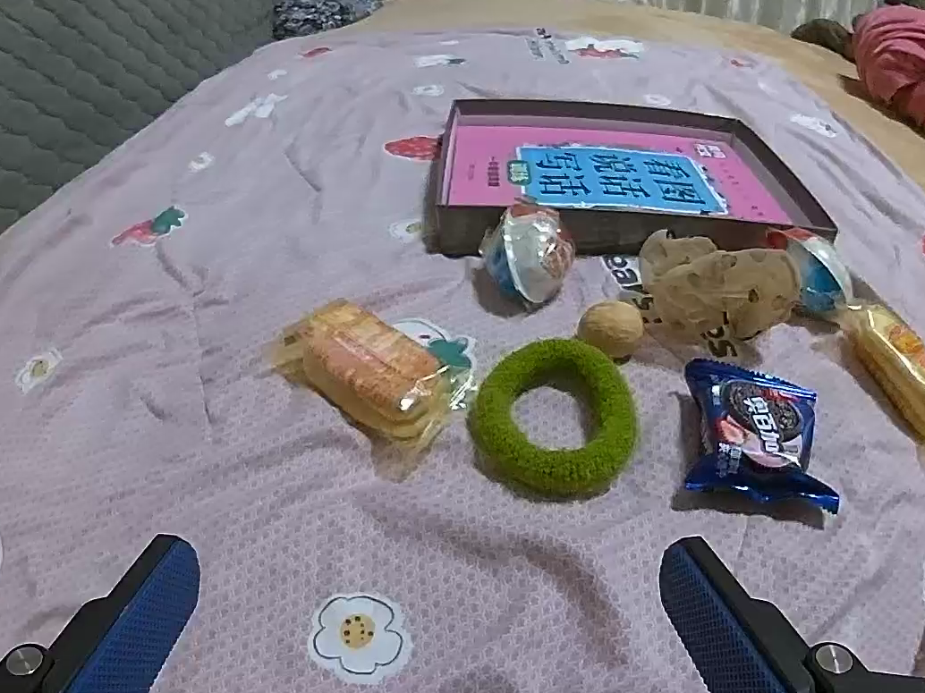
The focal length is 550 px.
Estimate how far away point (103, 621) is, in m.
0.072
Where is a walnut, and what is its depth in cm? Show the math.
Position in the image: (611, 329)
Edge pixels: (586, 309), (642, 344)
Span in the image = √((642 − 586)² + (344 − 309)²) = 66 px
True span ≈ 3.4 cm
Depth = focal length × true span / span in the image = 550 × 3.4 / 66 = 28.3 cm
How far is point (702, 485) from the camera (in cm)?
20.4
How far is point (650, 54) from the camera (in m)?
0.733
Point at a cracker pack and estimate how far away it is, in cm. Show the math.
Position in the image: (368, 369)
Edge pixels: (340, 410), (399, 329)
Span in the image = √((399 − 340)² + (410 − 329)²) = 100 px
True span ≈ 4.8 cm
Depth = focal length × true span / span in the image = 550 × 4.8 / 100 = 26.4 cm
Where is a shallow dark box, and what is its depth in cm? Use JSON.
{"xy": [775, 166], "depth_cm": 41.4}
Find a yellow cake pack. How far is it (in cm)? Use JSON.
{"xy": [902, 369], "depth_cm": 21.8}
